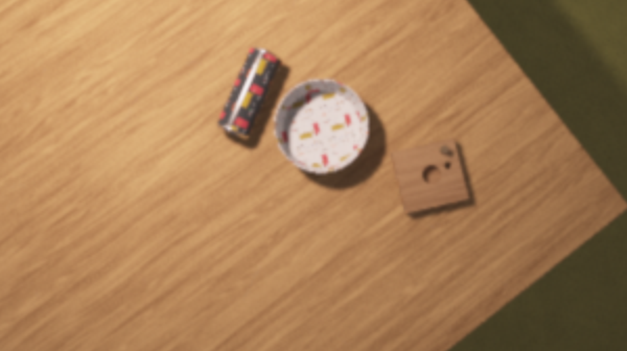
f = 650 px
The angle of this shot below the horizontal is 87 deg.
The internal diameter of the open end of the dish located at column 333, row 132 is 136 mm.
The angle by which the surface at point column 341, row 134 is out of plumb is 90 deg.
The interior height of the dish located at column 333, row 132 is 47 mm.
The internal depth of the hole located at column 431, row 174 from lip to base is 16 mm.
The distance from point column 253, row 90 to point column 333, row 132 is 138 mm.
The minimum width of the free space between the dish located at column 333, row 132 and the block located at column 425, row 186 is 46 mm.
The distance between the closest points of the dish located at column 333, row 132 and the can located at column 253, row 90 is 28 mm.
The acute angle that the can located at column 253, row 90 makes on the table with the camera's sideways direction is 67 deg.
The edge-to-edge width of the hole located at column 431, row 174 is 29 mm.
